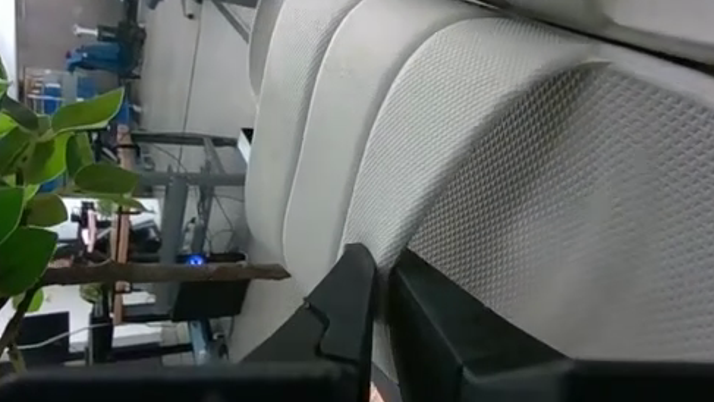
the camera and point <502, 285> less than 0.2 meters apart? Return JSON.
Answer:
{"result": true}
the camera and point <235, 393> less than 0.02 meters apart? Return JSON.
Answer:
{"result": false}
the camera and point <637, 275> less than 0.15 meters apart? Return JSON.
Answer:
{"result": true}
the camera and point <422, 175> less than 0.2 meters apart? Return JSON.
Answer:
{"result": true}
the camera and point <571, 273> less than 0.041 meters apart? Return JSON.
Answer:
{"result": false}
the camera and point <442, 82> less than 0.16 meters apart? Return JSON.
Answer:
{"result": true}
